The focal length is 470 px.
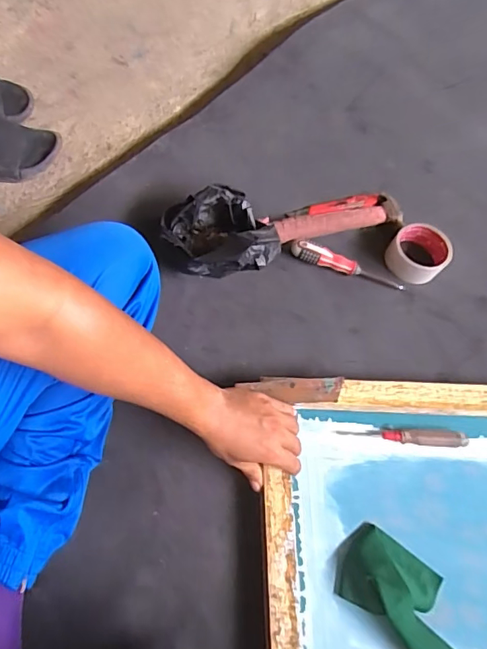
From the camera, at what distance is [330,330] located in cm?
74.4

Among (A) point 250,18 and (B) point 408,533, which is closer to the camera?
(B) point 408,533

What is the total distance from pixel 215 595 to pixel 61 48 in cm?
100.2

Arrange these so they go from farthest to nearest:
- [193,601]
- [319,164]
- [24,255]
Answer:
[319,164], [193,601], [24,255]

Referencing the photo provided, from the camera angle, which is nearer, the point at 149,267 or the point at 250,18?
the point at 149,267

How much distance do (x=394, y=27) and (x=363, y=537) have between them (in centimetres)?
95.0

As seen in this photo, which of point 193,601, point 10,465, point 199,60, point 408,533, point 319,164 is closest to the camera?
point 10,465

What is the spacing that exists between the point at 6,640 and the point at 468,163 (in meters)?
0.958

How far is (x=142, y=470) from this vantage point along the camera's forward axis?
2.062 feet

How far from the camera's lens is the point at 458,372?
740 millimetres

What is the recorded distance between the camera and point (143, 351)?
457 millimetres

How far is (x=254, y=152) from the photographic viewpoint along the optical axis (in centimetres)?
84.1

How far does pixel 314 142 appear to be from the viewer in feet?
2.844

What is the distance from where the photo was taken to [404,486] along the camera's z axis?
0.683 meters

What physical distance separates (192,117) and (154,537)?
2.240ft

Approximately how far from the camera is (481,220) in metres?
0.850

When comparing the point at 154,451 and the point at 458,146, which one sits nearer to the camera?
the point at 154,451

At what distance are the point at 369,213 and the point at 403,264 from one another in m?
0.104

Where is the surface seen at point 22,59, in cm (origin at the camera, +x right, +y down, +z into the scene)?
(-44.9, -54.3, 86.5)

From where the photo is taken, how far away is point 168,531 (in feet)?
2.016

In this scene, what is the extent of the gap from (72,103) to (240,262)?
0.511 metres

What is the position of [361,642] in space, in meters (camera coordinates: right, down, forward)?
(0.127, 0.358, 0.602)

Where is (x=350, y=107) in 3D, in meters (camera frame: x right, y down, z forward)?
(0.198, -0.413, 0.897)
